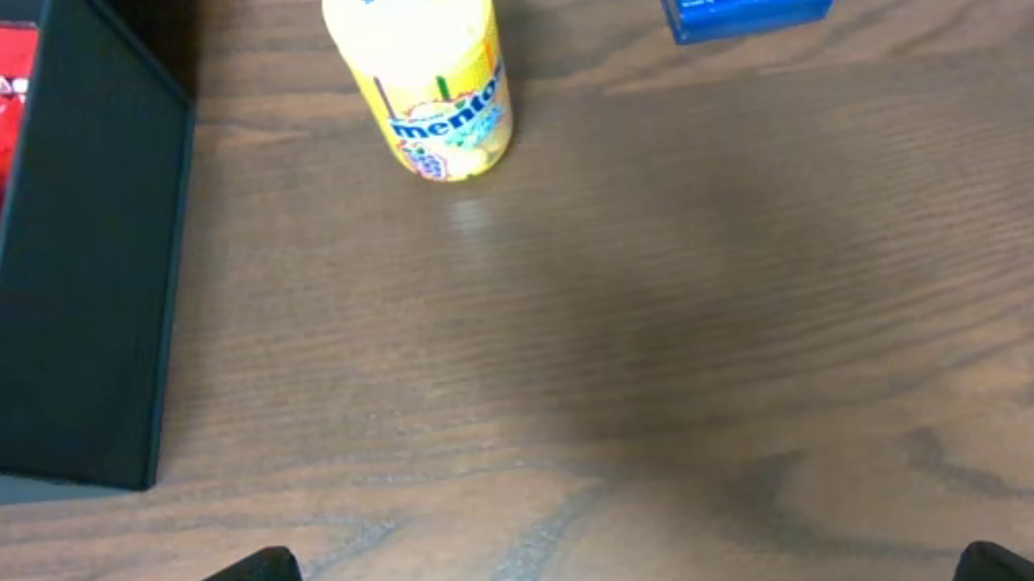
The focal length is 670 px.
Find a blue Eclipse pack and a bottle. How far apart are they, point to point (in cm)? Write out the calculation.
Blue Eclipse pack: pixel (712, 21), depth ≈ 31.0 cm
Bottle: pixel (415, 40), depth ≈ 21.8 cm
Difference in the image plane ≈ 12.3 cm
Depth difference = 31.0 - 21.8 = 9.2 cm
Total distance = √(difference in the image plane² + depth difference²) = √(12.3² + 9.2²) = 15.4 cm
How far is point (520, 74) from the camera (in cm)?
31.6
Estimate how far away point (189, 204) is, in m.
0.293
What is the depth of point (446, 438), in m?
0.267
